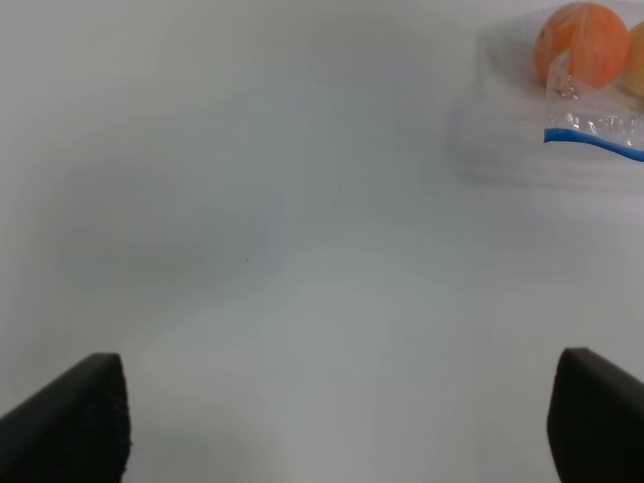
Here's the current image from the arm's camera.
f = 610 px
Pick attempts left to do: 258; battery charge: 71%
how far away is the orange near column 582, row 41 from the camera in this shot
420 mm

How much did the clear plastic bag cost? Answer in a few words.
Can't tell from the photo.

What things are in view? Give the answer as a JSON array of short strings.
["clear plastic bag with a blue strip", "orange round object", "lighter orange round object", "pale grey surface", "two black gripper fingers"]

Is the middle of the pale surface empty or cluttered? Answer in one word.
Empty

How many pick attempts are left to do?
There are 258 pick attempts left to do.

does the point at column 43, row 258 exceed 200 mm in distance from the camera
Write 1 for yes and 0 for no.
1

